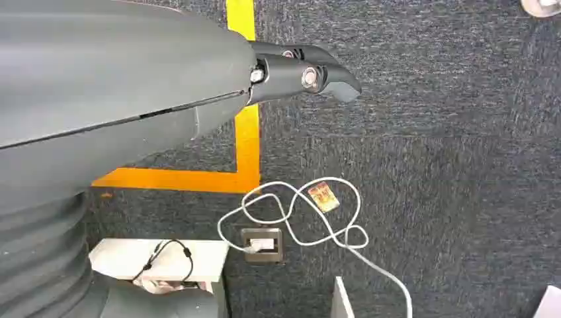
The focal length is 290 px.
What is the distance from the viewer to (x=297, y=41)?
39.7 centimetres

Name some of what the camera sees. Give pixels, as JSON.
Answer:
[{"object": "single card", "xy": [325, 197]}]
